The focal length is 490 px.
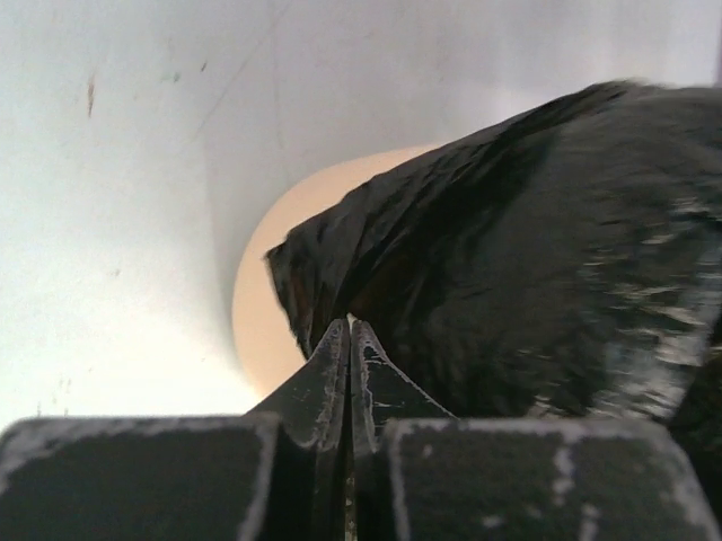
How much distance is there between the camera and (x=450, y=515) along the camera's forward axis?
0.03 m

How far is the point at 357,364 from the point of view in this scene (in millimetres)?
105

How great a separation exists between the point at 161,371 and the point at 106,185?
0.393ft

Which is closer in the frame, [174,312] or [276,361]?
[174,312]

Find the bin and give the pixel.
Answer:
(263, 293)

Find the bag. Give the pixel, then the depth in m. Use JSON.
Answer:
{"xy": [574, 249], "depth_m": 0.159}

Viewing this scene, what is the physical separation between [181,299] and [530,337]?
0.23 meters

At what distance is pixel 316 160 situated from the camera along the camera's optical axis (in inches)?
13.80

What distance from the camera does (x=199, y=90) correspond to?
0.30 m

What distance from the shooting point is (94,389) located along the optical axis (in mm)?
287

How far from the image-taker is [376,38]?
365mm

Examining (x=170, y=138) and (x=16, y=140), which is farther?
(x=170, y=138)

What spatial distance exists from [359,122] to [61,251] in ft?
0.72

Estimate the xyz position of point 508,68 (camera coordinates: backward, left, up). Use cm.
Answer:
(-44.8, -13.6, 18.7)

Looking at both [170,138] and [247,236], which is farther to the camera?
[247,236]

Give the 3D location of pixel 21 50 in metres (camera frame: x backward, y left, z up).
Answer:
(-0.246, 0.175, 0.114)

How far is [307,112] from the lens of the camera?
1.120ft

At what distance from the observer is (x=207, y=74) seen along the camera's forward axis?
299mm

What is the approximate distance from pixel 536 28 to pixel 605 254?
39.3 cm
